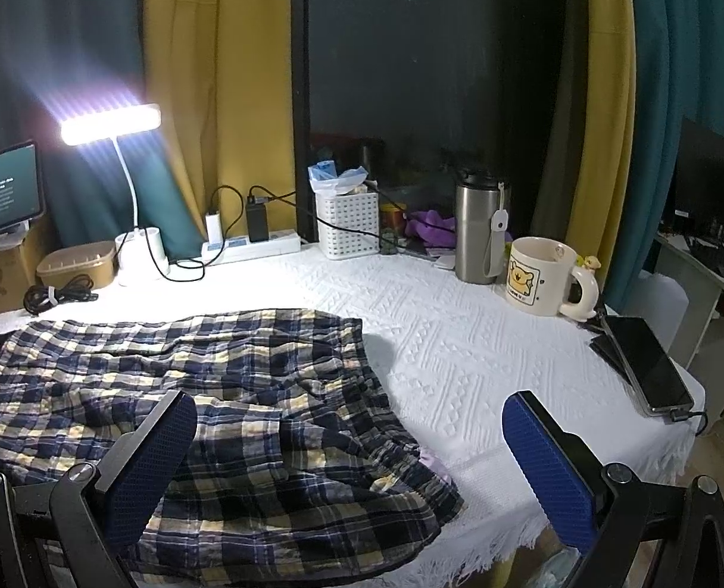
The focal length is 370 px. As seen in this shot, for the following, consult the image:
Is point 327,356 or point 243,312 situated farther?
point 243,312

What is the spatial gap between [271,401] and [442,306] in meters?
0.281

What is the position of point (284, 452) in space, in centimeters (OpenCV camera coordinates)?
(-5.8, 12.0, 25.6)

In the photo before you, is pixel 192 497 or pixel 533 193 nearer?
pixel 192 497

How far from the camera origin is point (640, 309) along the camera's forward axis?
2.789 ft

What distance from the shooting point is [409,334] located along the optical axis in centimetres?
44.1

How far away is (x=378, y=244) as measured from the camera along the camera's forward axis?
2.153ft

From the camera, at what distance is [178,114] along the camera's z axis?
1.648 feet

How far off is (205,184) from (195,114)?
5.56 inches

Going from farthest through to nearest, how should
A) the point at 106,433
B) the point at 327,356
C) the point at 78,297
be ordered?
the point at 78,297 → the point at 327,356 → the point at 106,433

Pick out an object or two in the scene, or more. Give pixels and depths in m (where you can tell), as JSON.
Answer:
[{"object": "pants", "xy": [234, 400]}, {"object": "white tablecloth", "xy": [473, 347], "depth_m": 0.414}]

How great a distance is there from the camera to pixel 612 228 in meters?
0.682

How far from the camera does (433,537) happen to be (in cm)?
20.1

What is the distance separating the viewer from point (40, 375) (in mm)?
297

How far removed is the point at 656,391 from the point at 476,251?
0.324 m

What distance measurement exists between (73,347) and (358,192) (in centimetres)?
50.4

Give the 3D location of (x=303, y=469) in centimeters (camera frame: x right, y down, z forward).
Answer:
(-4.2, 12.8, 24.4)

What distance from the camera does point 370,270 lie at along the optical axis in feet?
1.971
